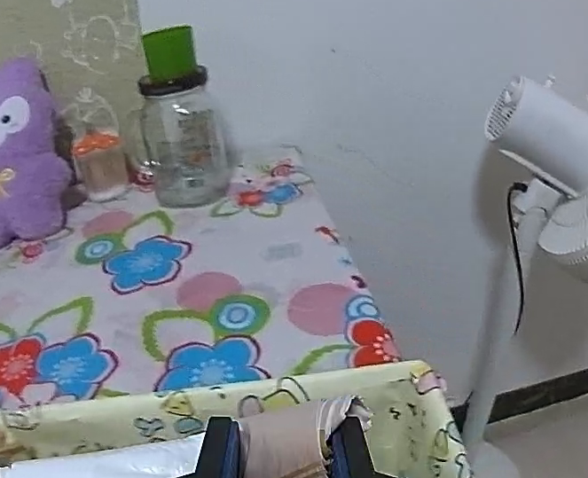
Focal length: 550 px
Question: For this image, is the folded beige cloth @ (286, 458) less than 15 cm away from the camera?
Answer: yes

Question: Estimate how far from the lens the spot at (257, 144) is.
Answer: 71.0 cm

Question: Distance of the spot at (208, 372) from the lens?
Answer: 36.0 cm

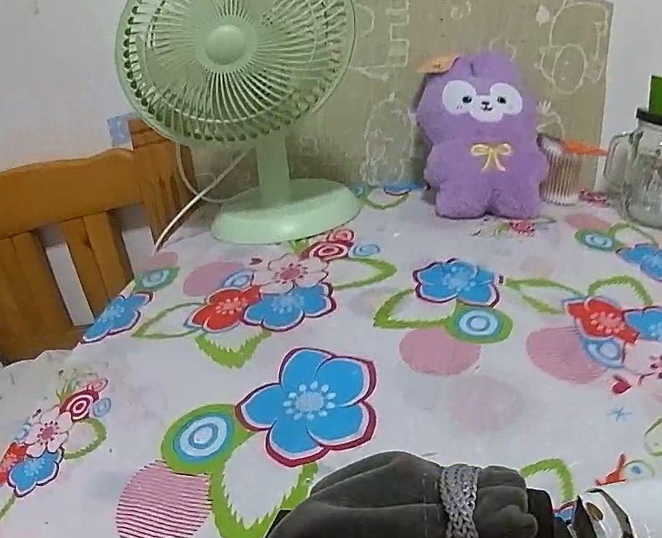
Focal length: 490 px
Question: For this image, is the green fan @ (245, 87) less than 90 cm away from the camera?
Answer: yes

Question: Estimate how far from the lens the floral table @ (332, 318) is.
Answer: 36.5 cm

Question: Distance of the spot at (88, 532) from the lens?
Answer: 21.2 cm

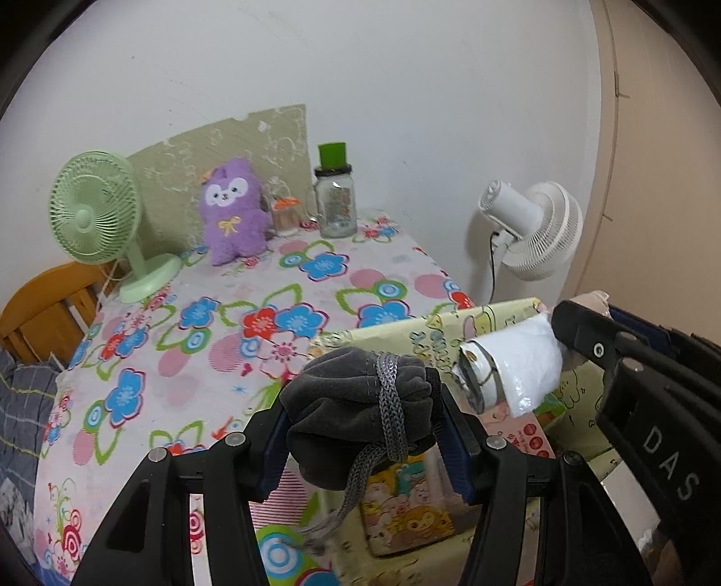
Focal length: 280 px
Question: For this image, is the grey drawstring pouch @ (356, 415) less than 20 cm away from the camera?
Answer: yes

Question: Estimate how far from the lens the spot at (239, 132) is.
Answer: 45.6 cm

Question: Distance of the flowered tablecloth @ (189, 343) from the lens?
Answer: 32.7 cm

